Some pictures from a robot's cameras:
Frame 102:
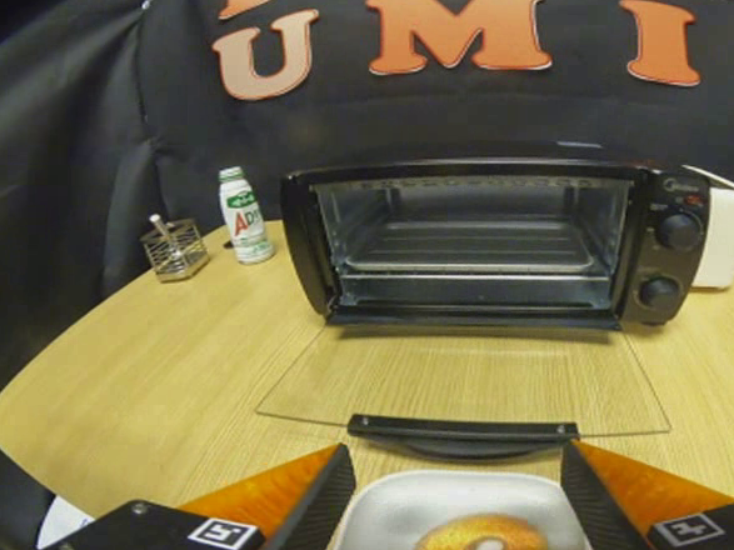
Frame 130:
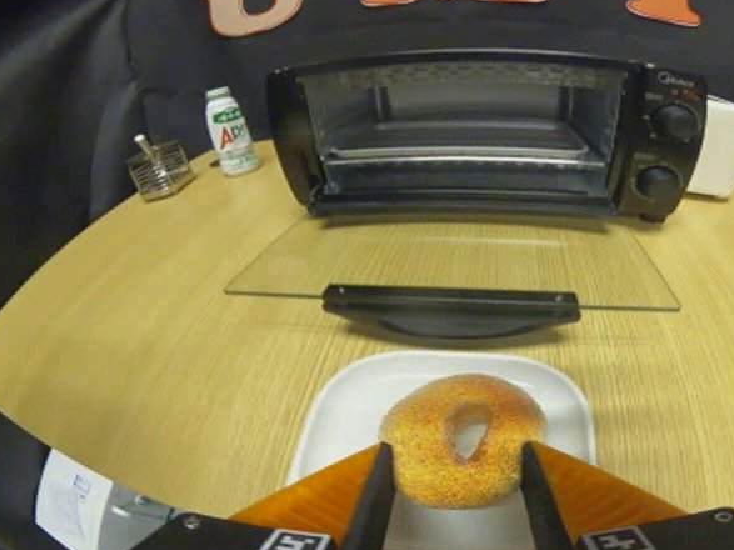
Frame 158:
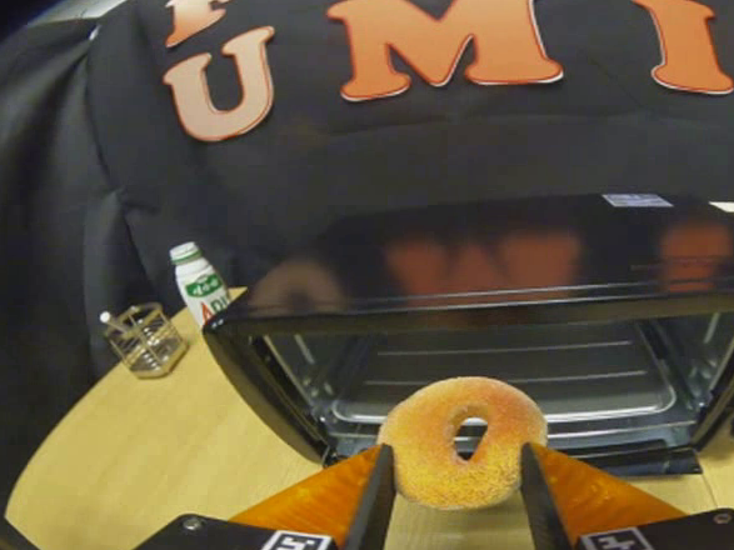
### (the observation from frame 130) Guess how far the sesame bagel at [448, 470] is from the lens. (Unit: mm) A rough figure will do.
124 millimeters

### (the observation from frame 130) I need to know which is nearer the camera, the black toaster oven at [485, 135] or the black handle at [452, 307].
the black handle

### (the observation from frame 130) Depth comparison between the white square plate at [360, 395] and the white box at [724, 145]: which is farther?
the white box

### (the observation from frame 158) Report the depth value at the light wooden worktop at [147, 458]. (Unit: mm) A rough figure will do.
375 millimeters

